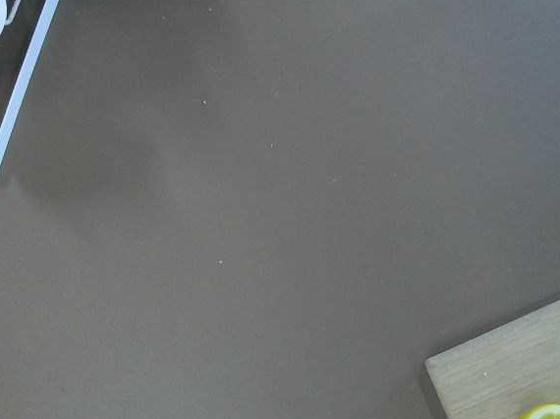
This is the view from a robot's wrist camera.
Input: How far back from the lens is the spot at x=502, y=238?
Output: It's about 38.4 centimeters away.
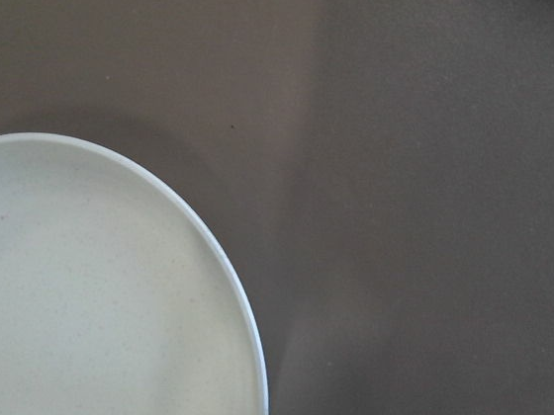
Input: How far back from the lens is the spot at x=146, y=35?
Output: It's about 19.2 centimeters away.
